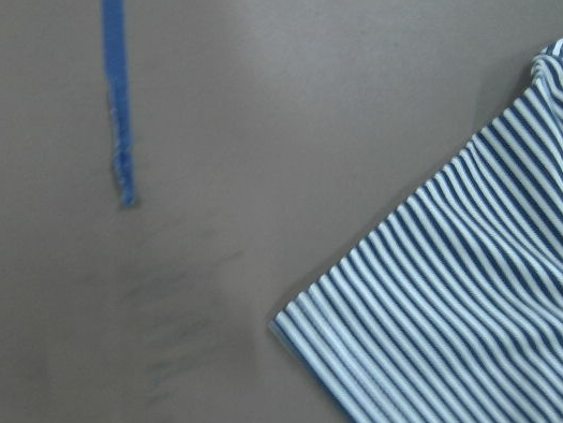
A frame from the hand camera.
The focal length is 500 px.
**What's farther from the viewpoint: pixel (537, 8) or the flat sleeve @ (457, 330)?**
Pixel (537, 8).

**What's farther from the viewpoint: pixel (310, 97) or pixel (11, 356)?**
Pixel (310, 97).

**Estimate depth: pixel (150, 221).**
21.9cm.

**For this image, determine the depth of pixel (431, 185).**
24.5cm.

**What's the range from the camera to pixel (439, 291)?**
23.6cm.

